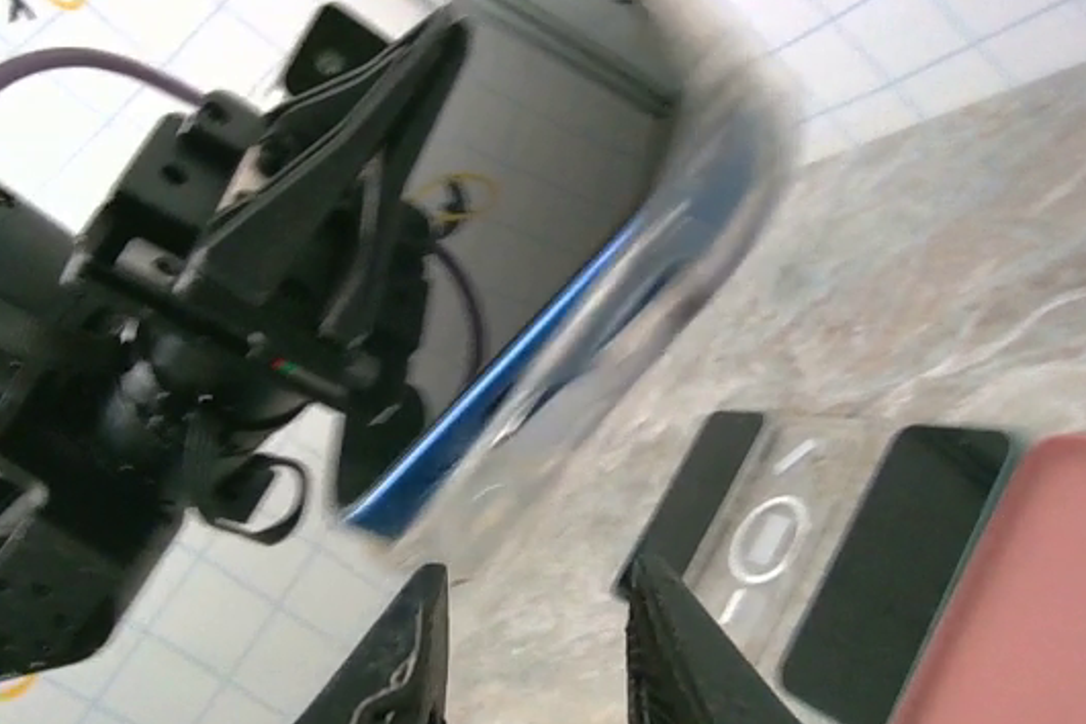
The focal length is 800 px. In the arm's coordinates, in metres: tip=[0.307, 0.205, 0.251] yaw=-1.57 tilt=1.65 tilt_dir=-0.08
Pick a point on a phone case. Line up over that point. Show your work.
Phone case: pixel (1033, 686)
Where the gripper would land: below the image
Error right in the image ≈ -0.003 m
Error up in the image ≈ 0.145 m
Image right, in the arm's axes = (cos(yaw), sin(yaw)) = (cos(-1.57), sin(-1.57)) = (0.001, -1.000)
Image up, in the arm's axes = (-sin(yaw), cos(yaw)) = (1.000, 0.001)
Move = error right × image right + error up × image up = -0.003 × (0.001, -1.000) + 0.145 × (1.000, 0.001) = (0.145, 0.003) m
Goal = tip + move = (0.307, 0.205) + (0.145, 0.003) = (0.452, 0.208) m
Distance to move = √(0.145² + 0.003²) = 0.145 m
Lined up before moving (within 0.02 m)? 0.145 ≥ 0.02, so no
